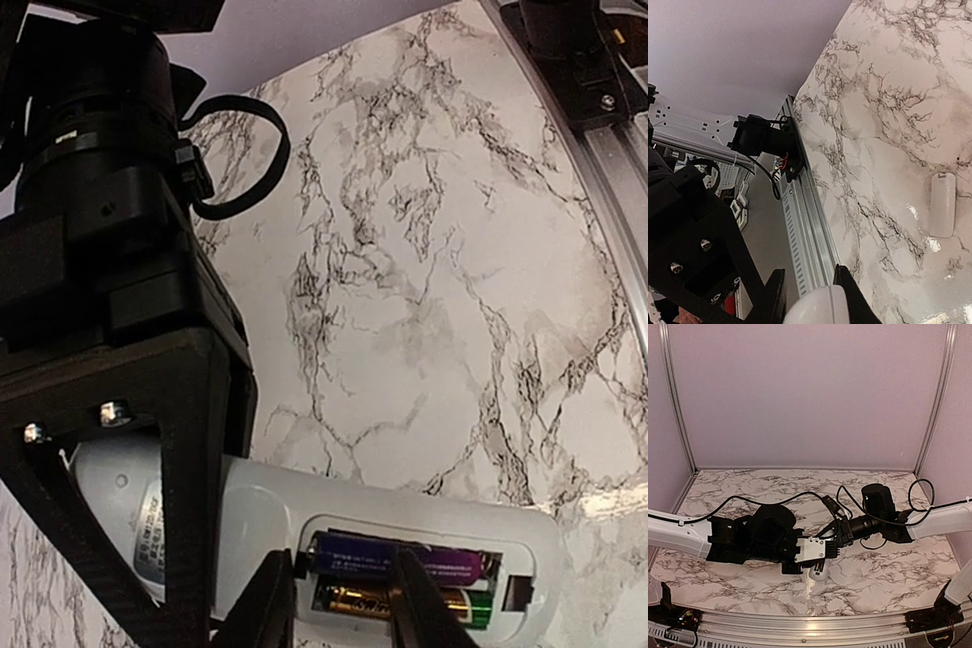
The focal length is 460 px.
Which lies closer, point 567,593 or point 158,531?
point 158,531

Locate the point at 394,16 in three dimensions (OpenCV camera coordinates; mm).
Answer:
(82, -366, 454)

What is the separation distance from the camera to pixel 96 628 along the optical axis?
0.313m

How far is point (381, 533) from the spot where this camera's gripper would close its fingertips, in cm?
1.5

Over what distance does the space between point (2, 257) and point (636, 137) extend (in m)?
0.350

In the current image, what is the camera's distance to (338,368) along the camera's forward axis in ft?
0.977

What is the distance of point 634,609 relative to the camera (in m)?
0.156

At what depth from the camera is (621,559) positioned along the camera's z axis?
17.0 cm

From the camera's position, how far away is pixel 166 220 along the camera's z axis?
0.082 meters

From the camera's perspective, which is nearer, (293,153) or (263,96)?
(293,153)

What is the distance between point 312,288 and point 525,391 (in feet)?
0.564

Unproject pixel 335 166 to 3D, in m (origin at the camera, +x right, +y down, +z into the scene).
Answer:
(0.010, -0.137, 0.381)

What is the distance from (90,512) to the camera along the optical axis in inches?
3.84

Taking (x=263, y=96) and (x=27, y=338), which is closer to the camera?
(x=27, y=338)

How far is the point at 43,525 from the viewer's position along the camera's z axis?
86 mm

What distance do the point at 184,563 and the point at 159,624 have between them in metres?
0.019

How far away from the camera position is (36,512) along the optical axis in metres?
0.086

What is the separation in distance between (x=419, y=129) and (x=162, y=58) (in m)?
0.263

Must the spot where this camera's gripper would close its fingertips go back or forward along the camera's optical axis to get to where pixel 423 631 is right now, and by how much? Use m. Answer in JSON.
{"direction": "back", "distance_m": 0.033}

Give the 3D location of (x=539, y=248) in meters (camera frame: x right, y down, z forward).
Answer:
(0.133, -0.047, 0.259)

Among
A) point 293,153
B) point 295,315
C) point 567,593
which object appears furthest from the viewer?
point 293,153

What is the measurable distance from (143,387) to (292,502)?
0.045m

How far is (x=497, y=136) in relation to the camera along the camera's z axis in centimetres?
30.9

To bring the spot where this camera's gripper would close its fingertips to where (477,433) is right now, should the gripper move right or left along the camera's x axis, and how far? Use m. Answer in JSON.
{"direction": "right", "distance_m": 0.081}

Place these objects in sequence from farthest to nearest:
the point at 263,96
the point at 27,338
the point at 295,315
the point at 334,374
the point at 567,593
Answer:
1. the point at 263,96
2. the point at 295,315
3. the point at 334,374
4. the point at 567,593
5. the point at 27,338

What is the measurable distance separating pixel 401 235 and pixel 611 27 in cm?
28.4

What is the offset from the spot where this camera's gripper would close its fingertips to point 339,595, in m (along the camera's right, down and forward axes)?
(0.000, 0.010, 0.005)
